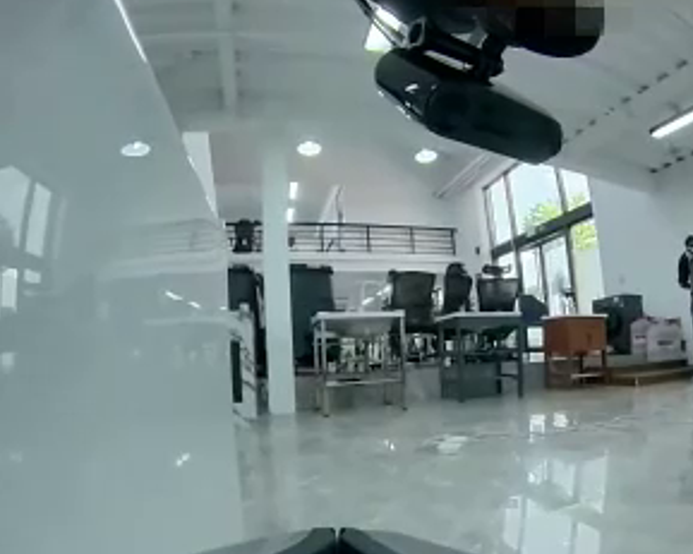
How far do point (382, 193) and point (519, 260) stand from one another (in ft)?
7.949

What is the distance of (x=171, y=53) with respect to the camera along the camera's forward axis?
2.663m

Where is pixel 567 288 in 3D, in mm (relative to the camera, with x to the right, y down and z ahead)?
(3379, 87, 5137)

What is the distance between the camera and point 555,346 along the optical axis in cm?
348.0

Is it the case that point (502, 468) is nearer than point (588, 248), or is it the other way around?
point (502, 468)

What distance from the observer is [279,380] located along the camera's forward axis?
9.147 feet

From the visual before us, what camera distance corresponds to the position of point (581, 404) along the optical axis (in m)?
2.424

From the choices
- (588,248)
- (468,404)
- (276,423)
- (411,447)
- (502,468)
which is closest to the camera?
(502,468)

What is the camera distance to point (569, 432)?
1.635 metres

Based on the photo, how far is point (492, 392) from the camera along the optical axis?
11.090ft

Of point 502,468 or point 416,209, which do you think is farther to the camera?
point 416,209

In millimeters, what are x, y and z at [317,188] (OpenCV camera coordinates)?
(-449, -1420, 5788)

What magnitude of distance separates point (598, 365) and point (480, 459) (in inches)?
126.74

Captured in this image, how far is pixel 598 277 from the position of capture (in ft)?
16.391

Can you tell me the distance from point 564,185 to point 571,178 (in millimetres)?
163

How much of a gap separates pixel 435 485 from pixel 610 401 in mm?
2223

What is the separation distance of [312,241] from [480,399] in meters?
4.073

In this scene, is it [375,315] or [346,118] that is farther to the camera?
[346,118]

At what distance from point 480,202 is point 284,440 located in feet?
17.162

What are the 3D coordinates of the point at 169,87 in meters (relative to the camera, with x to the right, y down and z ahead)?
(-1.578, -1.787, 3.024)

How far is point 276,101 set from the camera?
3385mm

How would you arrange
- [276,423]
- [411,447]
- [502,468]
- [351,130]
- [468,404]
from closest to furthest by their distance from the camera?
[502,468] < [411,447] < [276,423] < [468,404] < [351,130]

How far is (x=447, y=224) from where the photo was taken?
19.424 ft
